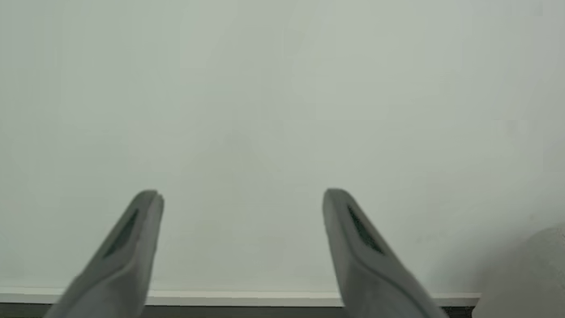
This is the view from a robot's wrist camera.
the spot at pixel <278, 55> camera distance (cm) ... 54.4
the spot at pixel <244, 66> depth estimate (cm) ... 54.1
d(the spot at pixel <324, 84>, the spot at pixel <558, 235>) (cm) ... 39.5
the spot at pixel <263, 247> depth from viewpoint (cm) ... 67.9
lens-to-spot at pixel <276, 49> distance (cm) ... 54.0
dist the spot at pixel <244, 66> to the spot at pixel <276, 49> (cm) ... 4.9
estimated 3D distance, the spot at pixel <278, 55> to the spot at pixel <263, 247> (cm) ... 32.4
